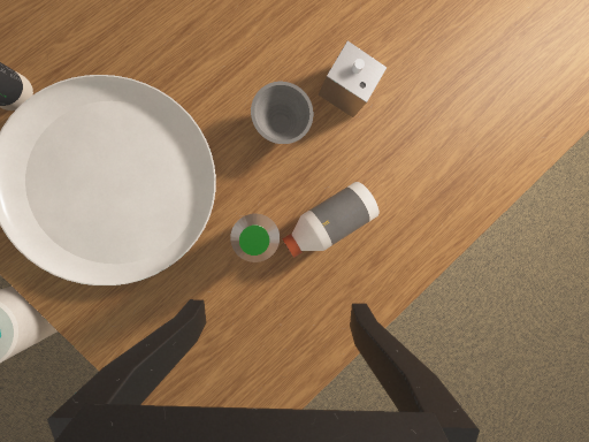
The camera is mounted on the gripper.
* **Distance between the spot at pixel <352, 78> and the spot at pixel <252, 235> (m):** 0.242 m
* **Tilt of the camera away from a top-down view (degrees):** 7 degrees
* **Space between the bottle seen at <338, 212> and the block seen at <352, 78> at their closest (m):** 0.100 m
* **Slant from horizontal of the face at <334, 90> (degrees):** 90 degrees
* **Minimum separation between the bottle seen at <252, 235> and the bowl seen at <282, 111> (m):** 0.093 m
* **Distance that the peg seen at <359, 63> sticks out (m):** 0.011 m
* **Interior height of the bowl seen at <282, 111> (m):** 0.041 m
